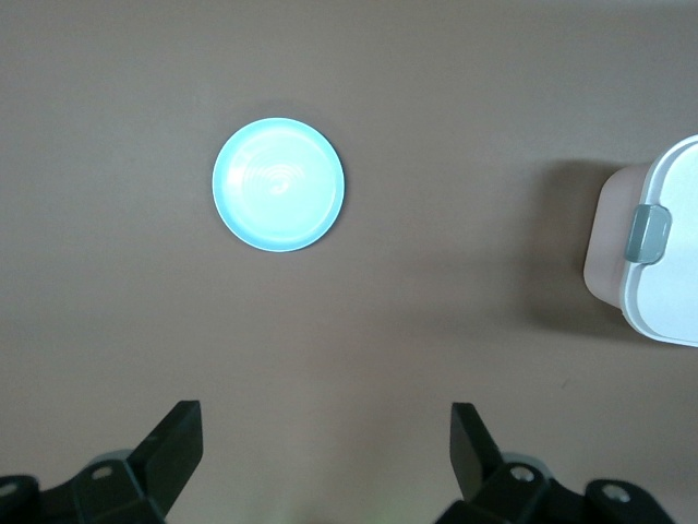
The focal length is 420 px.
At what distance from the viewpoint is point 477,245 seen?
62.4 centimetres

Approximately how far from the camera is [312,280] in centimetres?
62.9

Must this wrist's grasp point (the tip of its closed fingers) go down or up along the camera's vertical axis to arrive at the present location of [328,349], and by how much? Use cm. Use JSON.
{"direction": "down", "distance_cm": 6.4}

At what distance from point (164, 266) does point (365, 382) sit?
0.350 meters

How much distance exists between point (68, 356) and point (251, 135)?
43.9 cm

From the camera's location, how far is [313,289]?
63.1cm

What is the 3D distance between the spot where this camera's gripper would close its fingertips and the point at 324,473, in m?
0.575

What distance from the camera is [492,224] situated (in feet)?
2.033

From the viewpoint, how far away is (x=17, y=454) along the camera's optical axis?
66.5cm

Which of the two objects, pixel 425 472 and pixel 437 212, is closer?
pixel 437 212

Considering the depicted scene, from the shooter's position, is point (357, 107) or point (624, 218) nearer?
point (624, 218)

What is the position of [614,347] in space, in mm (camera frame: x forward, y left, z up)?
(647, -404, -125)

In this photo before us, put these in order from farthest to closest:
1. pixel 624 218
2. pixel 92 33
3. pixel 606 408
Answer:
pixel 606 408
pixel 92 33
pixel 624 218

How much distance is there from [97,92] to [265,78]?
238 millimetres

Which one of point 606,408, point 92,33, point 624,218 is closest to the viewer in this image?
point 624,218

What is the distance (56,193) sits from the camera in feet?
1.999

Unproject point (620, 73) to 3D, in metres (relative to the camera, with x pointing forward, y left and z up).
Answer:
(0.591, -0.378, 0.272)

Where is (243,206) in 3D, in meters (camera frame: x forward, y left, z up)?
(0.610, 0.157, 0.086)

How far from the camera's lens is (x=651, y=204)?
46.7 centimetres

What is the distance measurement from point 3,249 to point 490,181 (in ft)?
2.369

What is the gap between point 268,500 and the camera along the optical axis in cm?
67.9

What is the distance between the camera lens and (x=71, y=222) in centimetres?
61.5

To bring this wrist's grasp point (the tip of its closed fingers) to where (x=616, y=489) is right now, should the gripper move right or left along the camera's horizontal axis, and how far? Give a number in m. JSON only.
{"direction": "right", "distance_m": 0.071}

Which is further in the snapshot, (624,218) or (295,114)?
(295,114)

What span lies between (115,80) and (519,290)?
0.658 meters

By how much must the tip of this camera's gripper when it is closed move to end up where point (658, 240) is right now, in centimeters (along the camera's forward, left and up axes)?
(30.4, -35.2, 9.1)

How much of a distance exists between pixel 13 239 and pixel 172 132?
11.33 inches
